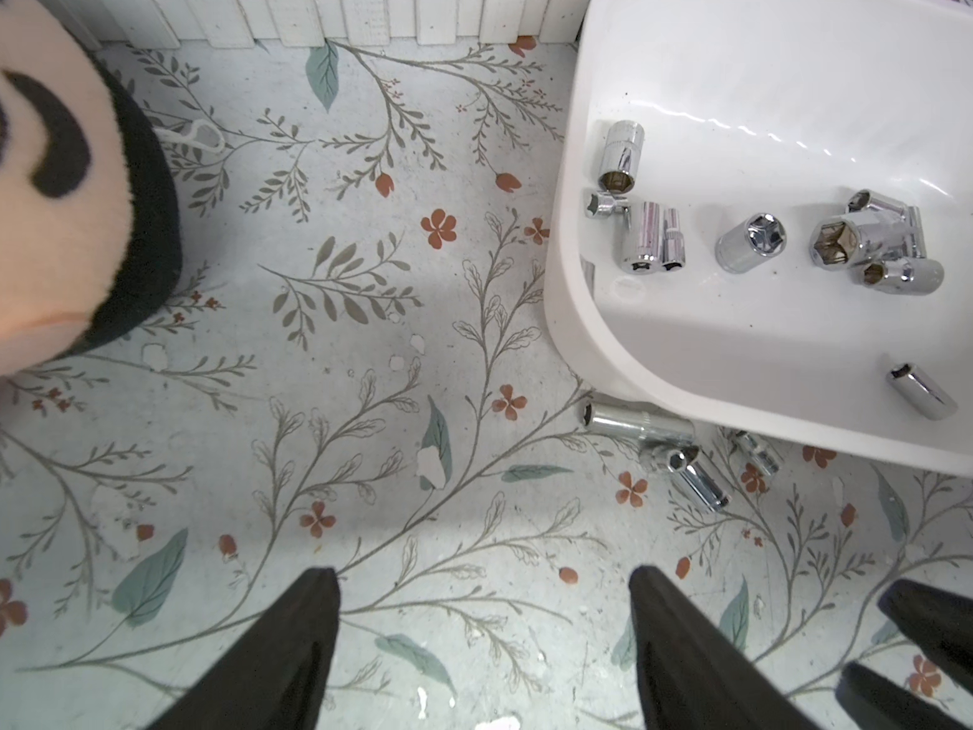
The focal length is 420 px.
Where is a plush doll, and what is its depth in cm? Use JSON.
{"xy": [49, 193], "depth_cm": 10.3}
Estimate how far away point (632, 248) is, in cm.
18.3
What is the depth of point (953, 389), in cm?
19.7
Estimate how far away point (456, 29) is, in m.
0.20
